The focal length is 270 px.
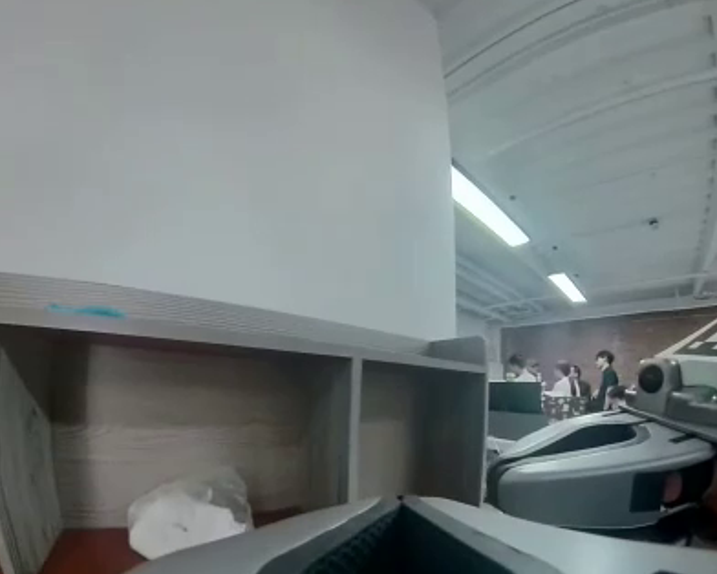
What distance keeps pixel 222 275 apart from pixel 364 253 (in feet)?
0.781

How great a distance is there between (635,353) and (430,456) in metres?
5.257

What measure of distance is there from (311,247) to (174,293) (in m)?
0.203

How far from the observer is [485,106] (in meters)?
1.580

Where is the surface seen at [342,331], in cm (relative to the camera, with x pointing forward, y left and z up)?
(40.9, 2.4, -6.6)

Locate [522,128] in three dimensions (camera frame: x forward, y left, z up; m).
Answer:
(1.653, -1.058, 1.142)

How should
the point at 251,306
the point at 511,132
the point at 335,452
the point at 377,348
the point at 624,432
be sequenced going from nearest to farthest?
the point at 624,432 < the point at 335,452 < the point at 251,306 < the point at 377,348 < the point at 511,132

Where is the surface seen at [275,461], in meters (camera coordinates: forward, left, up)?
(0.312, 0.117, -0.223)

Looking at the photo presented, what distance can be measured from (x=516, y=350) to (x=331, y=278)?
17.253 feet

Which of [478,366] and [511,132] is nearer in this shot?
[478,366]

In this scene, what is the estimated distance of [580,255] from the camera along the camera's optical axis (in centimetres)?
296.4

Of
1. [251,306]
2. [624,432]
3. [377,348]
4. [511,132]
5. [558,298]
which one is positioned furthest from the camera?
[558,298]

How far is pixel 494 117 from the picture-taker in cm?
163.6

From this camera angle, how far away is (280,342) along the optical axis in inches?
9.18

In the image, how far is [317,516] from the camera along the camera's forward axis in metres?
0.076

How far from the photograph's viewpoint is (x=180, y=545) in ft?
0.490

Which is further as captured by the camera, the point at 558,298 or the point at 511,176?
the point at 558,298

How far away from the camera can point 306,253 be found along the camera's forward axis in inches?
16.88

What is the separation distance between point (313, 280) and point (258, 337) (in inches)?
8.13

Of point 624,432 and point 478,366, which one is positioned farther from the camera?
point 478,366

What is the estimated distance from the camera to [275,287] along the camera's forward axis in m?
0.388

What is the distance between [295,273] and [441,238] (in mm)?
375

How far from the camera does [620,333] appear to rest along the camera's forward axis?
3466 mm
